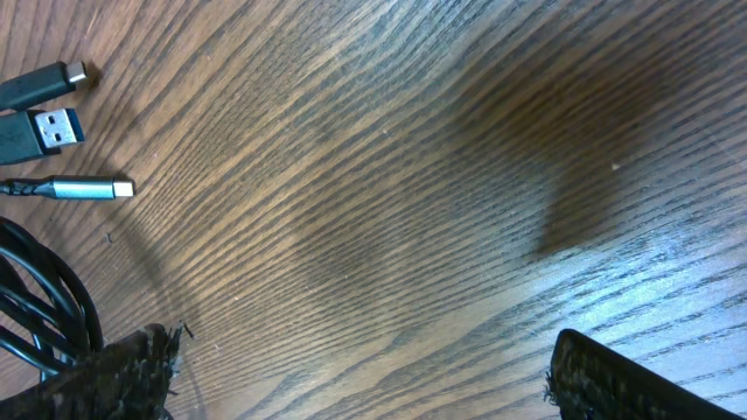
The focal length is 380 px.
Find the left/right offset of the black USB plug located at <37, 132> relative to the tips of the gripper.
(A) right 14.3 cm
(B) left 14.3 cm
(B)
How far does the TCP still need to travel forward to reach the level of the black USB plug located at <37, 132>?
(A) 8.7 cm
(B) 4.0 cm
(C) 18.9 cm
(A)
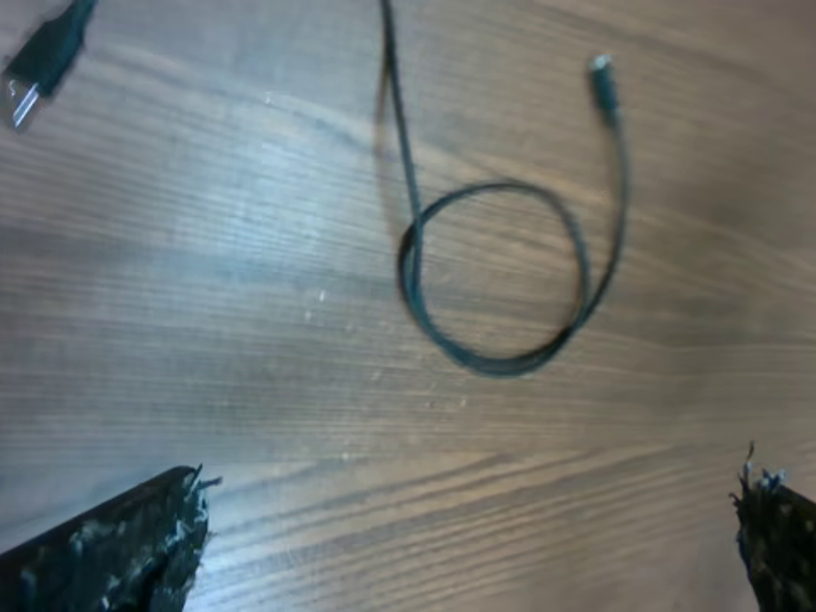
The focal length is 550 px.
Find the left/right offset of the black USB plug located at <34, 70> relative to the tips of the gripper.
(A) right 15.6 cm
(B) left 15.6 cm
(B)
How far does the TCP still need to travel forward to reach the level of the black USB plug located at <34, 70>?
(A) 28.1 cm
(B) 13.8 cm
(B)
